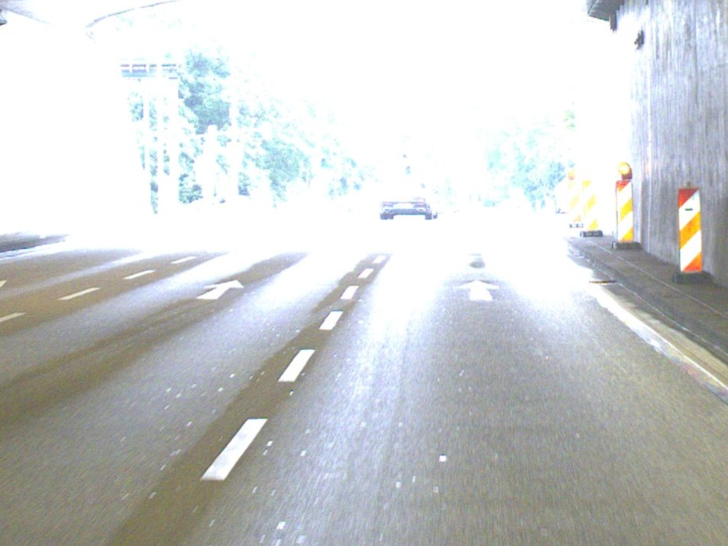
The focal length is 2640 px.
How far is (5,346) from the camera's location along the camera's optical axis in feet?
71.0

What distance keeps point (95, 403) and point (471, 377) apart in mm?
2854

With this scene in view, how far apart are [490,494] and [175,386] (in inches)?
247

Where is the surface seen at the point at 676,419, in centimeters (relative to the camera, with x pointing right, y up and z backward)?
(180, -84, -1522)

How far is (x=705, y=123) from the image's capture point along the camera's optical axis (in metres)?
36.3

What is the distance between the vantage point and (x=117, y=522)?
443 inches

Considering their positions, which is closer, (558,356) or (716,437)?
(716,437)

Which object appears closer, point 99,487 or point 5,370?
point 99,487

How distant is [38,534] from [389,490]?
1.86 m

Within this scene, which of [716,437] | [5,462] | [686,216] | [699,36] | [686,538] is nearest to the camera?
[686,538]

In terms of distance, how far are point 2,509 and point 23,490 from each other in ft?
2.27

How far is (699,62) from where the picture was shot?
121 feet

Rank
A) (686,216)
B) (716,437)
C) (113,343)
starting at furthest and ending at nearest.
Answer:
(686,216) → (113,343) → (716,437)

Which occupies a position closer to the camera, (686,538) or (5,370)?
(686,538)

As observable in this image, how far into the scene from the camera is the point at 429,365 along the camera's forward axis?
19.6 metres

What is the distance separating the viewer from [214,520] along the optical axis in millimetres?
11195

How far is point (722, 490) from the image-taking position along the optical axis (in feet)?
38.8

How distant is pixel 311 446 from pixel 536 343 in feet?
24.4

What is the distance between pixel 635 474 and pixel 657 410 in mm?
3059

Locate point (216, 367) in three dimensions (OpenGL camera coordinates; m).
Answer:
(-1.07, -0.68, -19.34)

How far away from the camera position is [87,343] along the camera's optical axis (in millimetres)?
21959

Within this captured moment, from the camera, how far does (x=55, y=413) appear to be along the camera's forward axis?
52.6 ft

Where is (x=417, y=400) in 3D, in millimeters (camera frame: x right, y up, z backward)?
(339, -796, -16623)
